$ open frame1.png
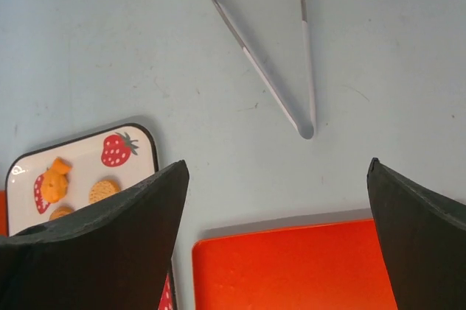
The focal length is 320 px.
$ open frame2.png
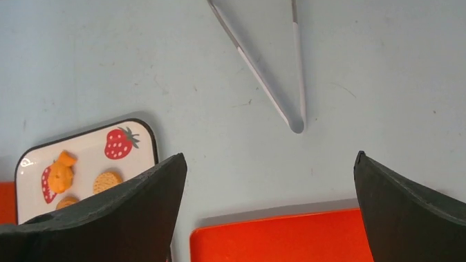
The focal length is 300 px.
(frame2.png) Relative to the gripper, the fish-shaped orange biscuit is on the left.
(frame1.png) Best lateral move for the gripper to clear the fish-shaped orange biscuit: right.
